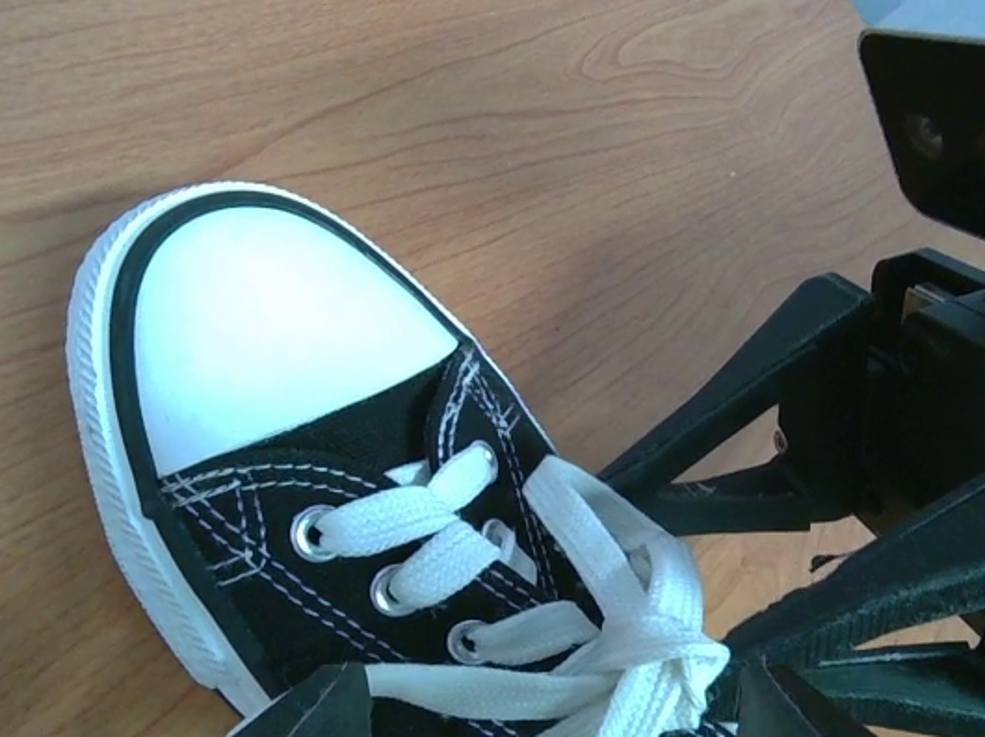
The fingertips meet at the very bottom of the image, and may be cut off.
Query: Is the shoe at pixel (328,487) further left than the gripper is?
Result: yes
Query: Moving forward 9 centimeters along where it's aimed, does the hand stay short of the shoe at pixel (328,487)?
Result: no
